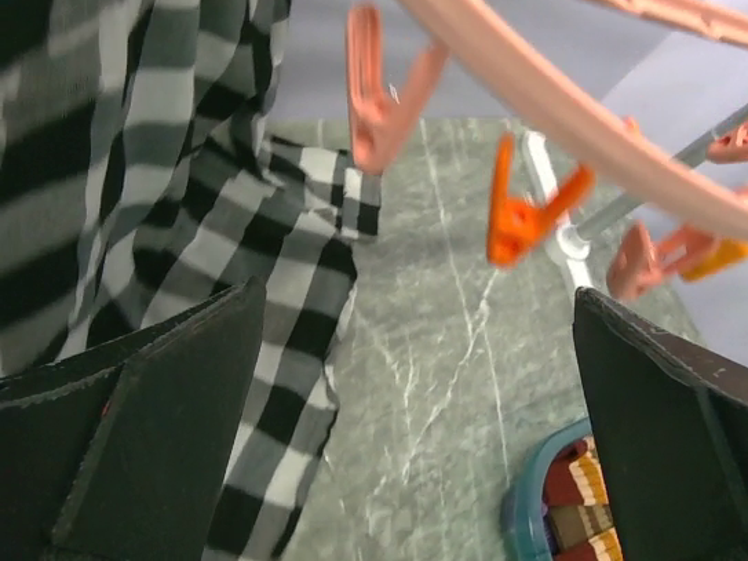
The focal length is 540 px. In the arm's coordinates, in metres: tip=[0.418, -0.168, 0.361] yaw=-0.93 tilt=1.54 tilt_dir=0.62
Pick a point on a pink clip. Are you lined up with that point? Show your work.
Pink clip: pixel (383, 120)
Going straight down, the gripper lands at: (204, 508)
Gap right in the image ≈ -0.017 m, after correcting for the viewing angle (in raw pixels, the point is right of the landing spot)
Gap up in the image ≈ 0.061 m
Image right, in the arm's axes = (cos(yaw), sin(yaw)) = (cos(-0.93), sin(-0.93)) = (0.598, -0.802)
Image up, in the arm's axes = (-sin(yaw), cos(yaw)) = (0.802, 0.598)
Move = gap right × image right + gap up × image up = -0.017 × (0.598, -0.802) + 0.061 × (0.802, 0.598) = (0.039, 0.050) m
New position = tip + move = (0.418, -0.168) + (0.039, 0.050) = (0.457, -0.118) m
Length of the move = √(0.039² + 0.050²) = 0.063 m
Lined up (within 0.02 m)? 0.063 ≥ 0.02, so no
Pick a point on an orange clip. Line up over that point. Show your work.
Orange clip: pixel (518, 223)
Going straight down, the gripper lands at: (204, 508)
Gap right in the image ≈ 0.039 m
Gap up in the image ≈ 0.042 m
Image right, in the arm's axes = (cos(yaw), sin(yaw)) = (cos(-0.93), sin(-0.93)) = (0.598, -0.802)
Image up, in the arm's axes = (-sin(yaw), cos(yaw)) = (0.802, 0.598)
Move = gap right × image right + gap up × image up = 0.039 × (0.598, -0.802) + 0.042 × (0.802, 0.598) = (0.057, -0.006) m
New position = tip + move = (0.418, -0.168) + (0.057, -0.006) = (0.475, -0.174) m
Length of the move = √(0.057² + (-0.006)²) = 0.057 m
Lined up before moving (within 0.02 m)? 0.057 ≥ 0.02, so no
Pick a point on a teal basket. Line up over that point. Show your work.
Teal basket: pixel (521, 518)
Going straight down, the gripper lands at: (204, 508)
Gap right in the image ≈ 0.230 m
Gap up in the image ≈ 0.003 m
Image right, in the arm's axes = (cos(yaw), sin(yaw)) = (cos(-0.93), sin(-0.93)) = (0.598, -0.802)
Image up, in the arm's axes = (-sin(yaw), cos(yaw)) = (0.802, 0.598)
Move = gap right × image right + gap up × image up = 0.230 × (0.598, -0.802) + 0.003 × (0.802, 0.598) = (0.140, -0.183) m
New position = tip + move = (0.418, -0.168) + (0.140, -0.183) = (0.558, -0.351) m
Length of the move = √(0.140² + (-0.183)²) = 0.230 m
Lined up before moving (within 0.02 m)? 0.230 ≥ 0.02, so no
